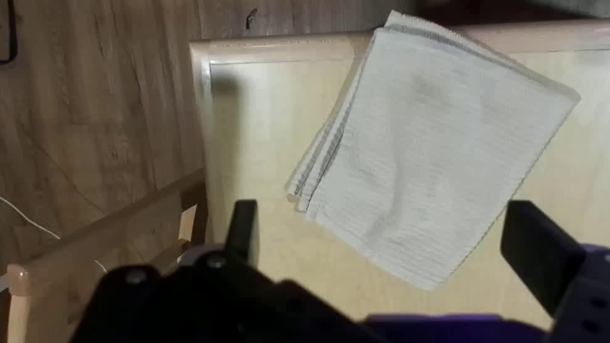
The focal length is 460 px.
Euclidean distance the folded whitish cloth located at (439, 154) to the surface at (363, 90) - 0.092 m
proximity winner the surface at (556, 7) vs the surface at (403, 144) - the surface at (403, 144)
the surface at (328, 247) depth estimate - 0.496 m
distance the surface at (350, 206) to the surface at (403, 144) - 0.084 m
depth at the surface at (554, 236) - 0.132 m
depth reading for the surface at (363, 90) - 0.427 m
